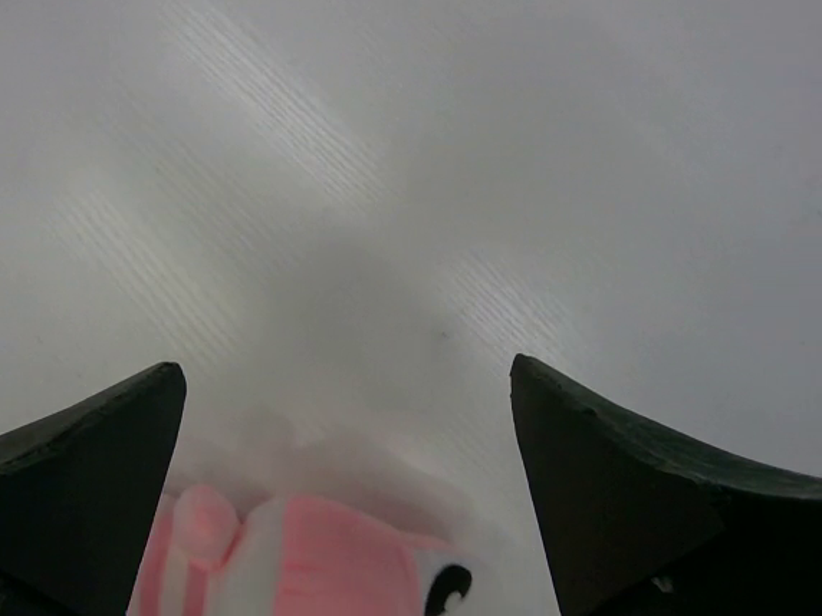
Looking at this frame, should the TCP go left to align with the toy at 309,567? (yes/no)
yes

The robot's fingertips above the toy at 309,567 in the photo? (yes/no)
yes

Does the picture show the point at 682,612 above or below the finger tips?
below

